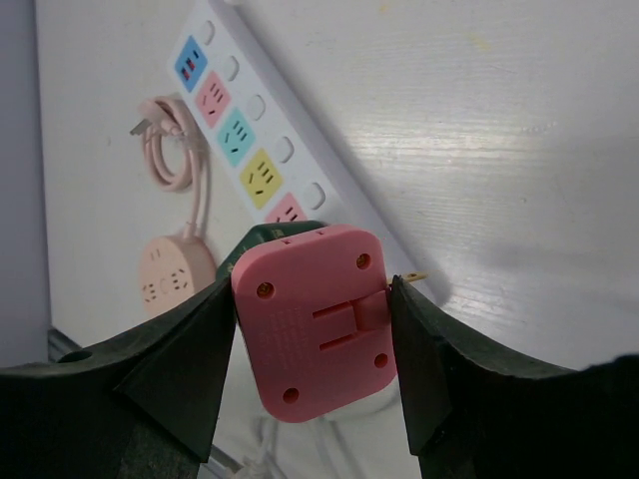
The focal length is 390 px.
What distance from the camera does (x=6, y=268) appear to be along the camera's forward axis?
60.7 cm

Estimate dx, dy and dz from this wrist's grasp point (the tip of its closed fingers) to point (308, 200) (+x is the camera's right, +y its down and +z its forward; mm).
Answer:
(-8, -44, 115)

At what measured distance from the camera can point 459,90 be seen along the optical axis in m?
0.228

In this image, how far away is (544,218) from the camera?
0.683 ft

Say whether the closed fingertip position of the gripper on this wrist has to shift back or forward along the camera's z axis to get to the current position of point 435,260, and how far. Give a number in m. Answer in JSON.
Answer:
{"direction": "forward", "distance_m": 0.098}

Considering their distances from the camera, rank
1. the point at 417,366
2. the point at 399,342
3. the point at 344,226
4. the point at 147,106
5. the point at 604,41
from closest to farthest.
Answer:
the point at 417,366 → the point at 399,342 → the point at 344,226 → the point at 604,41 → the point at 147,106

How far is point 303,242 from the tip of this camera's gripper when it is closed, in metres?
0.024

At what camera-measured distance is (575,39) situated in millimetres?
193

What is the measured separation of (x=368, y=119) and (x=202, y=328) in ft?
0.663

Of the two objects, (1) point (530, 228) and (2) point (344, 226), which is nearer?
(2) point (344, 226)

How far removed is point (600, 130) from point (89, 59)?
0.559 m

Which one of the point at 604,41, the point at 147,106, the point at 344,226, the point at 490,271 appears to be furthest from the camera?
the point at 147,106

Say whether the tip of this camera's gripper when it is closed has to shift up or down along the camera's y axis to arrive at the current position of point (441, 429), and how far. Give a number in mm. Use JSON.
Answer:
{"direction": "down", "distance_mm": 18}

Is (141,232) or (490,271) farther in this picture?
(141,232)

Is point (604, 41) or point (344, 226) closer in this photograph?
point (344, 226)

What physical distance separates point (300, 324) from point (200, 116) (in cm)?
25.0

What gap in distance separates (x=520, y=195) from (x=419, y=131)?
72 millimetres

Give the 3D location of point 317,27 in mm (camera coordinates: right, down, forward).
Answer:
(-8, -153, 283)

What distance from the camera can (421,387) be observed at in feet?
0.296

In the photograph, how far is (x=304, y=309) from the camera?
0.134 m

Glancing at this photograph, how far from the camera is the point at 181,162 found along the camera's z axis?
397 millimetres

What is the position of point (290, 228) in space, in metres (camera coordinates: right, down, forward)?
(-0.022, -0.006, 0.227)

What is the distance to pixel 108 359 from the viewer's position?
0.071 meters

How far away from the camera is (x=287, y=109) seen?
273mm

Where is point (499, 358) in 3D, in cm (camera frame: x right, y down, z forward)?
(3.2, 2.2, 7.2)

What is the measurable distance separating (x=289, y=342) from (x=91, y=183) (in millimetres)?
505

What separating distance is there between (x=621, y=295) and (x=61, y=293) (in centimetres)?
72.4
